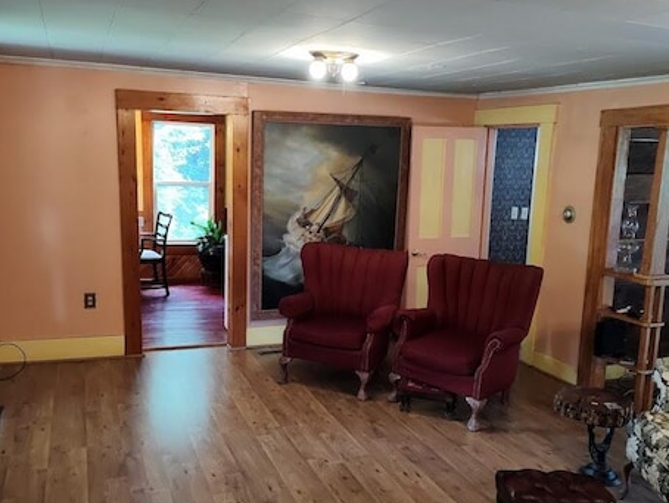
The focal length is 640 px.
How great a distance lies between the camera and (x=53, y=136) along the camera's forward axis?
4756mm

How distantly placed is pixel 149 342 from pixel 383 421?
239 centimetres

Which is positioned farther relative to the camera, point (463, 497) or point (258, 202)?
point (258, 202)

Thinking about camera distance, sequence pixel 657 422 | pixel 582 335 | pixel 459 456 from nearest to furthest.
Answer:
pixel 657 422 < pixel 459 456 < pixel 582 335

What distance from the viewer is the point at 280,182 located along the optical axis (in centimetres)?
544

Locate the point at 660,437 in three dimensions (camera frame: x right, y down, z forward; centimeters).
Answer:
(150, 85, 296)

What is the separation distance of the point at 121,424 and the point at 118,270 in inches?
61.1

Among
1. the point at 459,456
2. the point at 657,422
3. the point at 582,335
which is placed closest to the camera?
the point at 657,422

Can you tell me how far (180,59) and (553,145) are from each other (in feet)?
9.45

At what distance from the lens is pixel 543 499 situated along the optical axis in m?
2.58

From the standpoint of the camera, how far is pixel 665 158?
4298 mm

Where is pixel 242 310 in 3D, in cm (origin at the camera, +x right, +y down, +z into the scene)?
(-79, 51, 548)

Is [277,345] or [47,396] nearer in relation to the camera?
[47,396]

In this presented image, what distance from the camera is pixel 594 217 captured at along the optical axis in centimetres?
476

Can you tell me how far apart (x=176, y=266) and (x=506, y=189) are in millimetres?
4103

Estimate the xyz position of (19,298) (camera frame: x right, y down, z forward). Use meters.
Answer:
(-2.38, 0.36, 4.80)

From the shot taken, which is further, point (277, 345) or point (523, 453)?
point (277, 345)

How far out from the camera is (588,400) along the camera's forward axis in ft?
10.7

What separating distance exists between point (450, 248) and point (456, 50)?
250 cm

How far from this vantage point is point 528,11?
8.67 ft

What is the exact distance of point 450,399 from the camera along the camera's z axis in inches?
171

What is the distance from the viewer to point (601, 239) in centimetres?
470

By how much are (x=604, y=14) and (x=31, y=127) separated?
3869 mm
